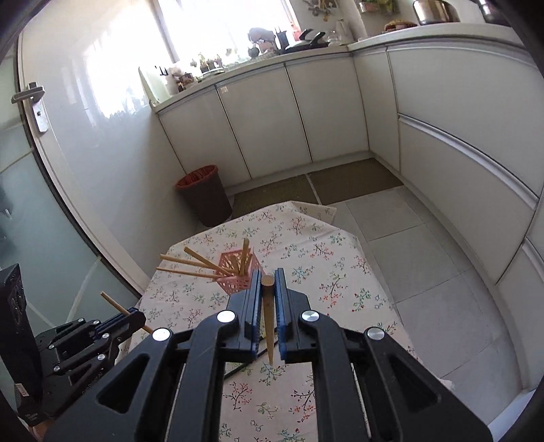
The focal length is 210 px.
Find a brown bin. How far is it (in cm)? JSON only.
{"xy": [201, 187], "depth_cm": 105.7}
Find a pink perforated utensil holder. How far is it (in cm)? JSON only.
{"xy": [231, 284], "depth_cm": 39.1}
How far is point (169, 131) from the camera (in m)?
1.11
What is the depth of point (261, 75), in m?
0.94
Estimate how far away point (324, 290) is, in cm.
40.1
